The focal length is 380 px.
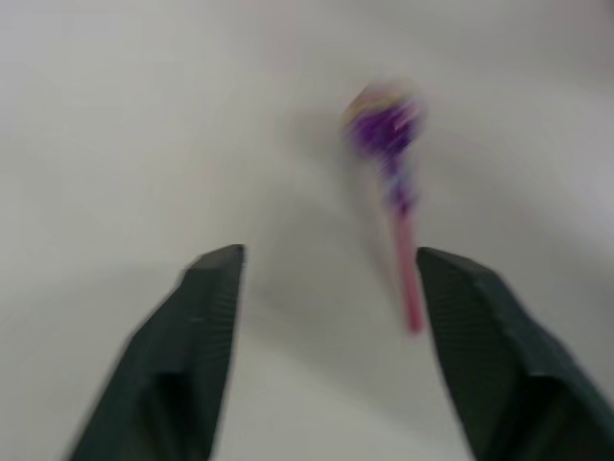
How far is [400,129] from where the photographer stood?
0.445 ft

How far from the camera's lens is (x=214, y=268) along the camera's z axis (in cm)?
8.0

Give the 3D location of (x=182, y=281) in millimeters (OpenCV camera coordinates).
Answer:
(-25, 10, 77)

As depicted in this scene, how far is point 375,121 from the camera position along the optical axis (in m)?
0.136

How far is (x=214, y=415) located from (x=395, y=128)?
0.354ft

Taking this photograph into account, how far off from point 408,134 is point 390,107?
0.039 feet

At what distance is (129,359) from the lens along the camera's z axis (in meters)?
0.065

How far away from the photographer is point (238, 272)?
0.092 metres

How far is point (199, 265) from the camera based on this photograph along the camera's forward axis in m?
0.082

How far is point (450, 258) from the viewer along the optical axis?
8.7 centimetres

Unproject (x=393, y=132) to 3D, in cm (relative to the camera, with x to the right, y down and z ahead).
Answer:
(3.1, -3.6, 13.5)

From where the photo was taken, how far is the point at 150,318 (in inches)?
2.80

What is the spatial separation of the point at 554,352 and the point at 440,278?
0.030m

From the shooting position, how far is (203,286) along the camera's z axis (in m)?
0.074

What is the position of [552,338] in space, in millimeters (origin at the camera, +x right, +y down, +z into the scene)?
(43, 18, 65)
